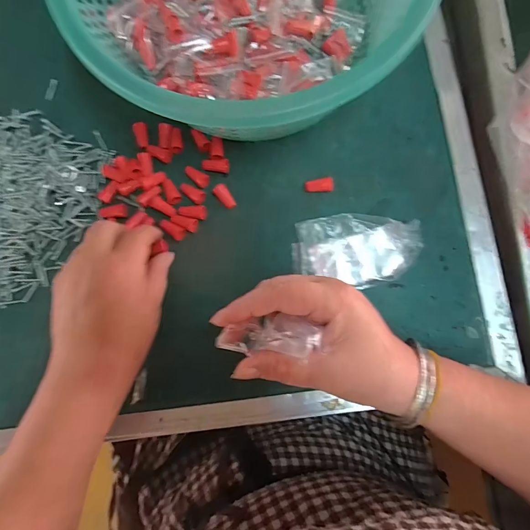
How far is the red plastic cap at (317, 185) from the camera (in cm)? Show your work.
Edge pixels: (304, 185), (334, 184)
Real span ≈ 2.7 cm
Span in the image = √((334 - 304)² + (185 - 184)²) = 30 px
Focal length ≈ 360 px
Distance from the camera = focal length × real span / span in the image = 360 × 2.7 / 30 = 32.4 cm
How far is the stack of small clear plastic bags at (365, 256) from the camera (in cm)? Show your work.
Edge pixels: (292, 244), (417, 257)
Real span ≈ 10.9 cm
Span in the image = √((417 - 292)² + (257 - 244)²) = 126 px
Distance from the camera = focal length × real span / span in the image = 360 × 10.9 / 126 = 31.1 cm
